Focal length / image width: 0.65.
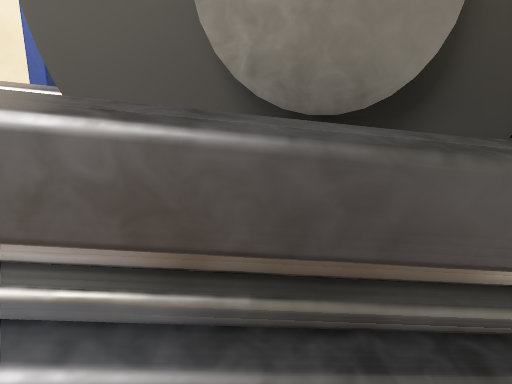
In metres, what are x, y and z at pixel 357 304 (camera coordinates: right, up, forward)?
(0.163, -0.180, 0.543)

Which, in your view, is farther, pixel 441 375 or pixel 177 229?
pixel 441 375

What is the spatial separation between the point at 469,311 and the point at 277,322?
32.3 cm

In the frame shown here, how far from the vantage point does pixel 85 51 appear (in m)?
0.64

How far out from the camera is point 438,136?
0.47 metres

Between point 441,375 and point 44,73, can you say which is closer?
point 441,375

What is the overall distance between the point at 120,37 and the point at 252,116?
0.36 metres

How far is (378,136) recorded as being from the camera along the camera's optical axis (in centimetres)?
42.4

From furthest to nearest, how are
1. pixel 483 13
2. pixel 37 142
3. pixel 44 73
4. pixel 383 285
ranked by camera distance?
pixel 44 73 > pixel 483 13 > pixel 383 285 > pixel 37 142

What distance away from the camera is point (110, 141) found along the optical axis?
1.129ft

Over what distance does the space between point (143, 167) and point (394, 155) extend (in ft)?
0.90

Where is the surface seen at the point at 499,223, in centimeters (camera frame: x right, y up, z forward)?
(30.1, -3.9, 41.9)

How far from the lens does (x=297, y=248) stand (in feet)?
1.35

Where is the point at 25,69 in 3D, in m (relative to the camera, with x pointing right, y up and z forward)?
(-2.547, 1.354, 3.745)

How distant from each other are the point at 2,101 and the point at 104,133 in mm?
125

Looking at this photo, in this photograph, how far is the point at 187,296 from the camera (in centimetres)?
51.4

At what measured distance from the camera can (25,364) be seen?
1.458 feet

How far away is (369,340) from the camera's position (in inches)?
21.69

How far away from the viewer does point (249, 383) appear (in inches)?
18.26

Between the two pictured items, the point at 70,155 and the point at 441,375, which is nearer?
the point at 70,155

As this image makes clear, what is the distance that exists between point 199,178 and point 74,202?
138mm

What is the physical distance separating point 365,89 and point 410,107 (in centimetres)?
15.7

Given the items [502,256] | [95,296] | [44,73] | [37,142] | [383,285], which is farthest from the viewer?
[44,73]
